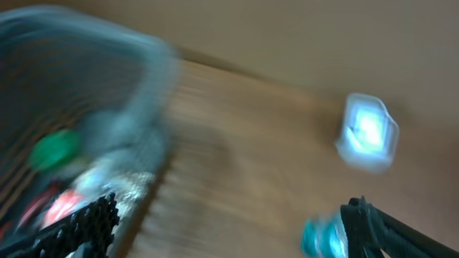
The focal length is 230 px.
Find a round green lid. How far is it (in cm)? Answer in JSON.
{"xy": [56, 149], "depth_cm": 45.0}
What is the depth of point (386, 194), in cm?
54.0
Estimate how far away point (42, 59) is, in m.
0.381
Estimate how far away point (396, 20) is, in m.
0.435
